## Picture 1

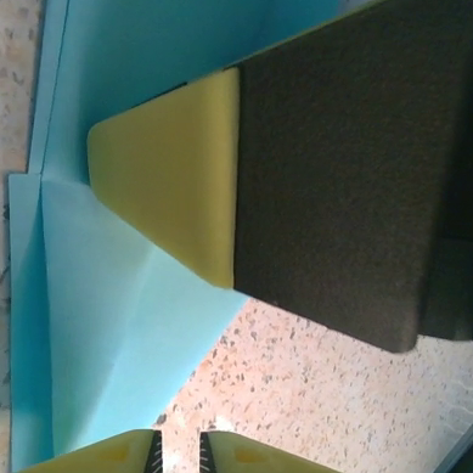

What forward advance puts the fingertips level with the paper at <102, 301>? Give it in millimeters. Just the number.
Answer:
29
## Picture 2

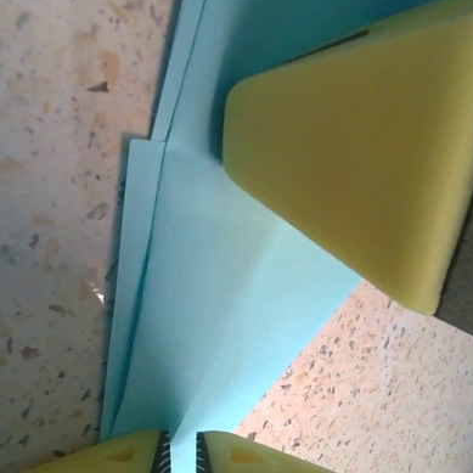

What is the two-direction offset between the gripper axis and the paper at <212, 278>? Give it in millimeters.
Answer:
5 right; 32 up
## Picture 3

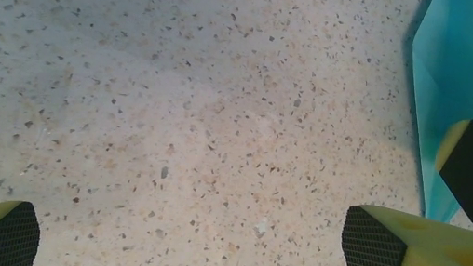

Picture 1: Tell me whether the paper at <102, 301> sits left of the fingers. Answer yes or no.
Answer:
yes
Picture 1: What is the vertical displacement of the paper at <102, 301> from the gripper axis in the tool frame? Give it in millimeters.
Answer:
17 up
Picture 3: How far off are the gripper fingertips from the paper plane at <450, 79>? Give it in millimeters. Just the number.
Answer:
244
